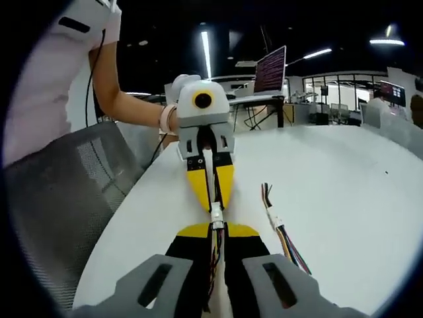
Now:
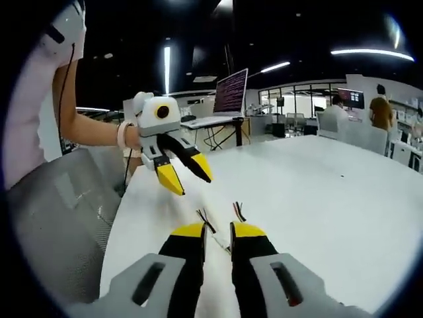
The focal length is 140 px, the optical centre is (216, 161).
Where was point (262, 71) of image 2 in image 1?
[304, 57]
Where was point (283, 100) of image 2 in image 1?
[327, 89]
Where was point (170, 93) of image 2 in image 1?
[212, 77]
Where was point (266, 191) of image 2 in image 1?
[302, 176]
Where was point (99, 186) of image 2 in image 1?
[123, 157]
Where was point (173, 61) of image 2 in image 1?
[212, 46]
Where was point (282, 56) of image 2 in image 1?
[323, 42]
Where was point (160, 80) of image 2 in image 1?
[200, 64]
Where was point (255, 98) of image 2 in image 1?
[299, 85]
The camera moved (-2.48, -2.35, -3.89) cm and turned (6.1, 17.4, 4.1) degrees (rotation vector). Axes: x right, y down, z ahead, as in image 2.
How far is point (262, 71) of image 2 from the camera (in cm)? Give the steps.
In image 1: (304, 57)
Lens distortion: too large to triangulate
Estimated depth ≈ 401.6 cm
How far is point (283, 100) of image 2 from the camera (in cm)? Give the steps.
In image 1: (327, 89)
Lens distortion: too large to triangulate
Estimated depth ≈ 417.2 cm
